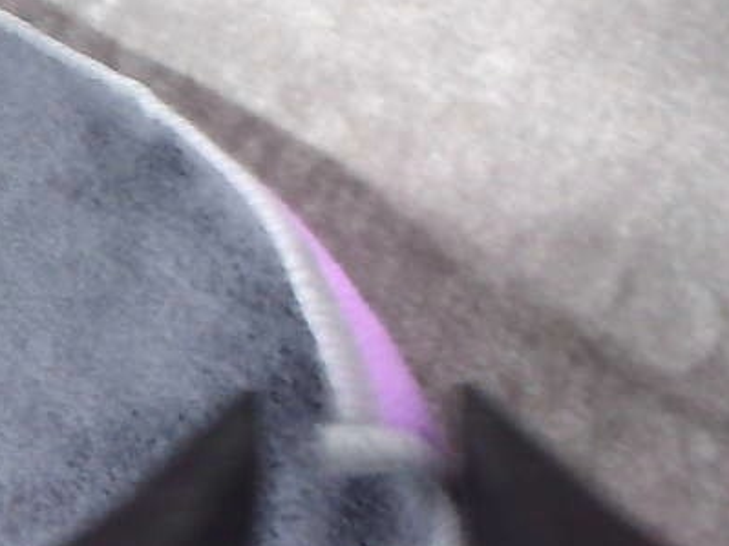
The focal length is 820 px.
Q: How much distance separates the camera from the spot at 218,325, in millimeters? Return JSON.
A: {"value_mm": 170}
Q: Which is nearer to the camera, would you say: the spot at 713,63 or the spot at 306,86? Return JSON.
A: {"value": "spot at 713,63"}
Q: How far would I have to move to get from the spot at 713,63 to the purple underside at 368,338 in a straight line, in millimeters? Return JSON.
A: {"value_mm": 73}
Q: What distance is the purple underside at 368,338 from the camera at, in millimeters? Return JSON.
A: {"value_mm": 124}
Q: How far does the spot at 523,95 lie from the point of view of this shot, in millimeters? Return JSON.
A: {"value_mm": 150}
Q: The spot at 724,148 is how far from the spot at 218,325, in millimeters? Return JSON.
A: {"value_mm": 100}
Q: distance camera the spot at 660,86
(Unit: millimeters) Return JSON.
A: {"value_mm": 139}
